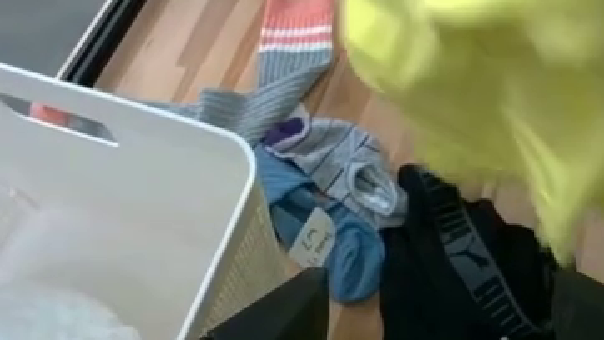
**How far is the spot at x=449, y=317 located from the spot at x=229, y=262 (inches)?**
8.4 in

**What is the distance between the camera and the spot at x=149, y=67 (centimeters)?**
60.7 cm

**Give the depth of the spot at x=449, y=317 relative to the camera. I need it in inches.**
15.9 in

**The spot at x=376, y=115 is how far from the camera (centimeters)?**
53.9 cm

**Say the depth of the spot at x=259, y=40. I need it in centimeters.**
60.3 cm

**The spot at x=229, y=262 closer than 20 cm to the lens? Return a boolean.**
false

